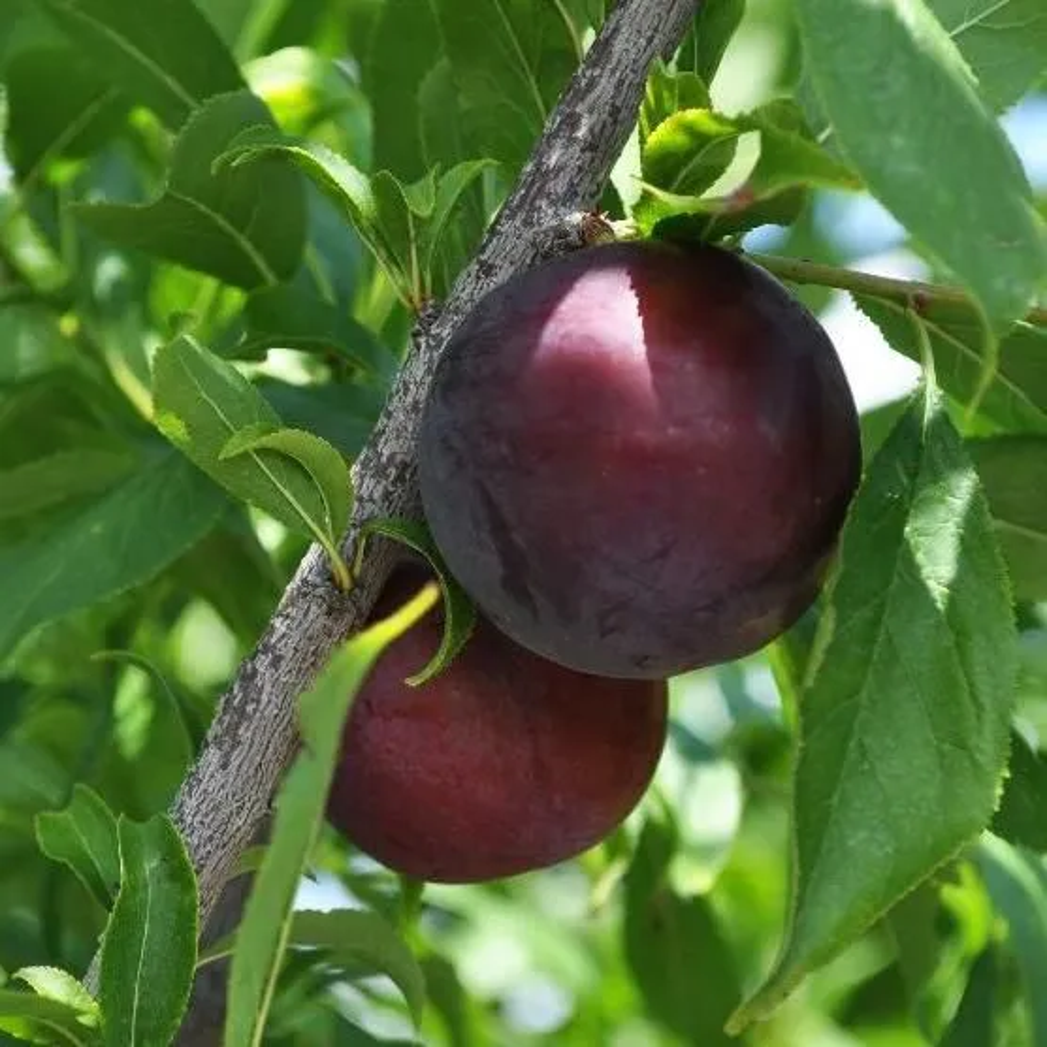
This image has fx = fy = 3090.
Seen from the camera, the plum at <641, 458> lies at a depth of 39 centimeters.
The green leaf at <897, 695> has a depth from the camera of 39 centimeters.
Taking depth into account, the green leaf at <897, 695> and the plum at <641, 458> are 5 centimeters apart.
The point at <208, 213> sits 52 centimeters from the camera.
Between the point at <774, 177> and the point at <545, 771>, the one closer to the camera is the point at <774, 177>.
